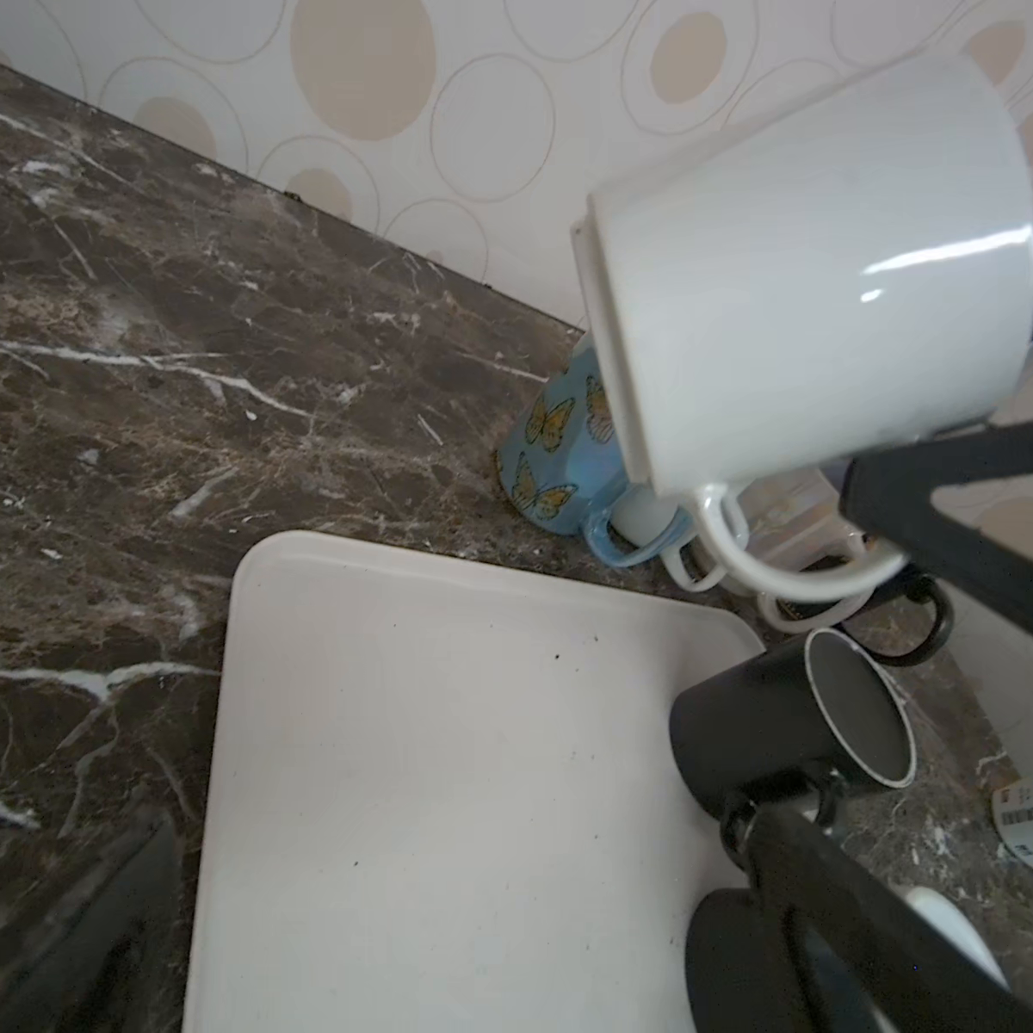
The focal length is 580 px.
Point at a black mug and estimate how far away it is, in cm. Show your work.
Pixel: (798, 722)
Edge pixels: (690, 791), (893, 690)
Size in pixels = sqrt((893 - 690)**2 + (791 - 690)**2) = 227 px
True size ~ 12.2 cm
Depth = focal length * true size / size in pixels = 580 * 12.2 / 227 = 31.2 cm
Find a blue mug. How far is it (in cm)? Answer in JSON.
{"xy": [563, 479], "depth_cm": 36.5}
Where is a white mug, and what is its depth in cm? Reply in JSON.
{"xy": [810, 267], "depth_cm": 11.5}
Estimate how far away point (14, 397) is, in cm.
26.6
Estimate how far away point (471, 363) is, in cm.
46.2
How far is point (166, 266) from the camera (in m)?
0.353
